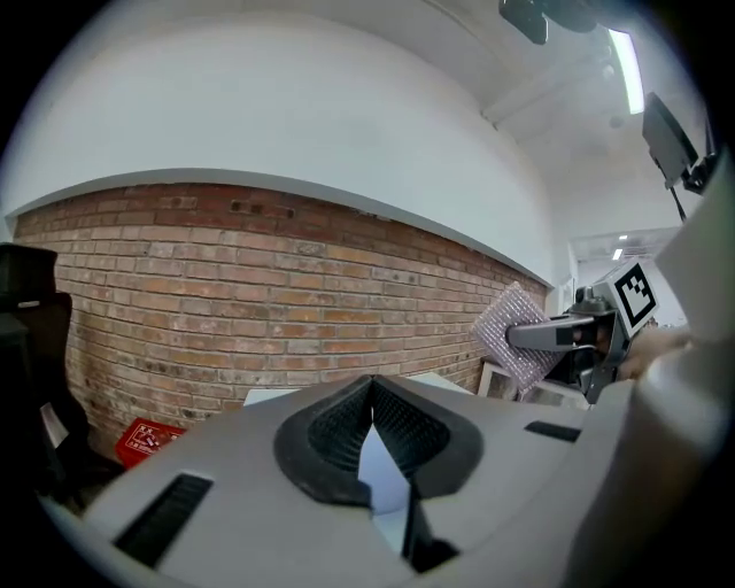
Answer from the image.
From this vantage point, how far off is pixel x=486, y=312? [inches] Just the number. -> 7.5
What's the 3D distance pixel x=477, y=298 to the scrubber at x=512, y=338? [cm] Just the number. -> 95.9
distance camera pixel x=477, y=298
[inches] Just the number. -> 38.5
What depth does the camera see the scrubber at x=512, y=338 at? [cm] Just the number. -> 16.6
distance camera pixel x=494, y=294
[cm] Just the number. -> 107.5
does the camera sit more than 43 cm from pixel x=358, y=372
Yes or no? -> yes
